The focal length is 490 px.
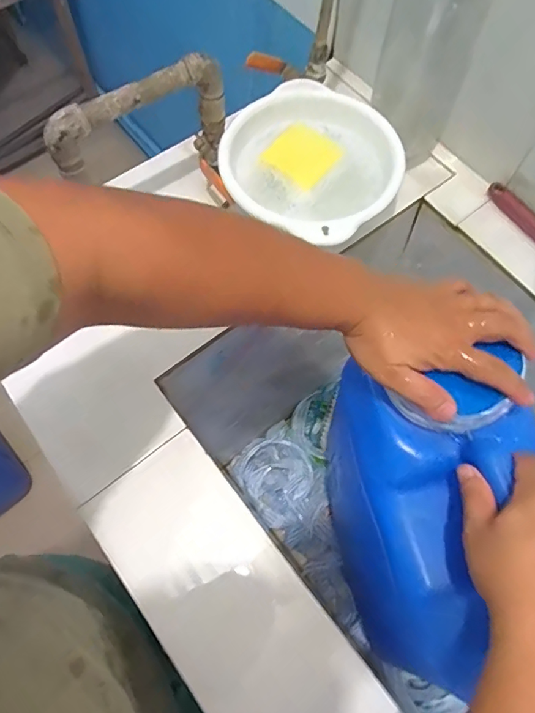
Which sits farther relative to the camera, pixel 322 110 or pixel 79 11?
pixel 79 11

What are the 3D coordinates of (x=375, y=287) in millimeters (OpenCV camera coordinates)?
(89, -57, 400)

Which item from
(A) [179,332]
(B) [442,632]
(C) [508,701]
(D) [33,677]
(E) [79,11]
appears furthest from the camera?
(E) [79,11]

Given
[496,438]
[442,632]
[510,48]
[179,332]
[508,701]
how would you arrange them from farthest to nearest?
1. [510,48]
2. [179,332]
3. [496,438]
4. [442,632]
5. [508,701]

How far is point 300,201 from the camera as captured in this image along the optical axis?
21.89 inches

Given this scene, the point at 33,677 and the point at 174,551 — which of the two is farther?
the point at 174,551

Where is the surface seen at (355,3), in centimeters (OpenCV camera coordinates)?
(11.5, -46.0, 63.3)

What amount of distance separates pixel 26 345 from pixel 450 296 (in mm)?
337

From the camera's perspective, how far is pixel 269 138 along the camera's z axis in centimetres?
59.3

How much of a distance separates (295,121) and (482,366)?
0.384 metres

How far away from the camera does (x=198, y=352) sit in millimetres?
546

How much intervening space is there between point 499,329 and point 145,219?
0.998 feet

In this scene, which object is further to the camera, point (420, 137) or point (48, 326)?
point (420, 137)

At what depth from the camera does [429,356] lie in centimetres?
39.6

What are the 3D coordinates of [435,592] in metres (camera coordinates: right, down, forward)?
(0.137, 0.192, 0.396)

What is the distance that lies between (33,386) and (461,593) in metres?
0.446

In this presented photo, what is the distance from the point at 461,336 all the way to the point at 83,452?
1.222 ft

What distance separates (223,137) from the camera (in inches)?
21.64

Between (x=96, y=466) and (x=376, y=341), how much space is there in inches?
11.83

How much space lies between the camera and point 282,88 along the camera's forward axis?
591mm

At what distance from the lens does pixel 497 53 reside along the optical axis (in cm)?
59.2

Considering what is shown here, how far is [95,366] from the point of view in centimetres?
51.6

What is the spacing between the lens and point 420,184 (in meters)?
0.634
